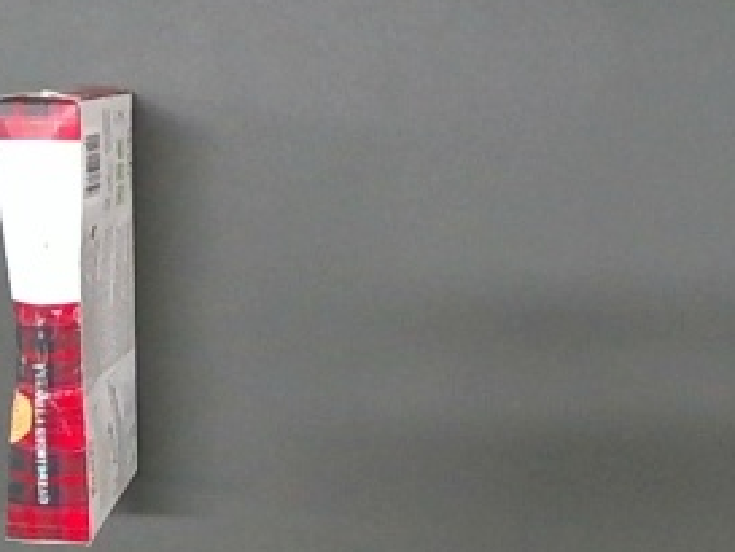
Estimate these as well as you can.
Please report the distance between the lens and pixel (722,222). [cm] Use a full sentence.
The z-distance from the camera to pixel (722,222) is 53.9 cm.

What is the distance between the camera and pixel (254,302)? [cm] Use a full sentence.
Pixel (254,302) has a depth from the camera of 55.1 cm.

Let me know the depth of pixel (227,133). [cm] Use a full sentence.
The distance between the lens and pixel (227,133) is 53.3 cm.

distance from camera to pixel (370,98)? [cm] Use a full sentence.
Pixel (370,98) appears at a camera distance of 53.1 cm.

